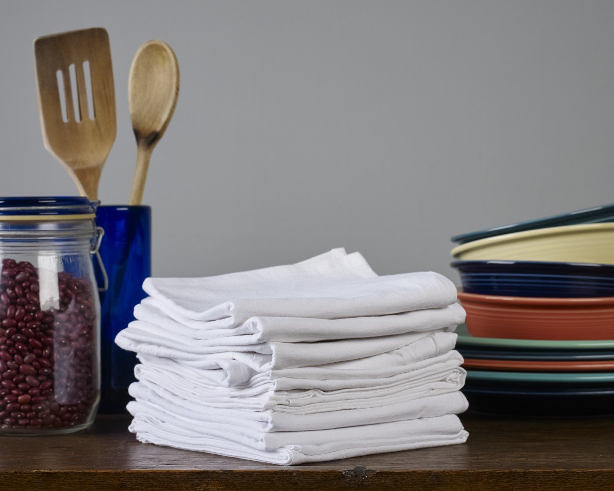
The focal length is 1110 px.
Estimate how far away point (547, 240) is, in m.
1.01
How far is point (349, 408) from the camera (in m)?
0.78
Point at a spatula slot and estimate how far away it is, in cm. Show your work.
Location: (74, 92)
Edge pixels: (71, 63), (79, 122)
Span in the image = √((79 − 71)² + (122 − 63)²) = 60 px
Physical span ≈ 5.0 cm
Distance = focal length × physical span / span in the image = 1110 × 5.0 / 60 = 92.5 cm
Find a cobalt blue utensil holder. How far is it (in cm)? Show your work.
Location: (122, 294)
Edge pixels: (112, 411), (127, 205)
Span in the image = √((127 − 112)² + (411 − 205)²) = 207 px
Physical span ≈ 16.8 cm
Distance = focal length × physical span / span in the image = 1110 × 16.8 / 207 = 90.1 cm
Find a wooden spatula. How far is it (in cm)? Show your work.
Location: (76, 102)
Edge pixels: (70, 31), (89, 198)
Span in the image = √((89 − 70)² + (198 − 31)²) = 168 px
Physical span ≈ 14.2 cm
Distance = focal length × physical span / span in the image = 1110 × 14.2 / 168 = 93.8 cm
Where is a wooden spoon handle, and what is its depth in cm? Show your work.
Location: (140, 175)
Edge pixels: (134, 205), (145, 148)
Span in the image = √((145 − 134)² + (205 − 148)²) = 58 px
Physical span ≈ 4.9 cm
Distance = focal length × physical span / span in the image = 1110 × 4.9 / 58 = 93.8 cm
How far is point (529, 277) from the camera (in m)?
0.94
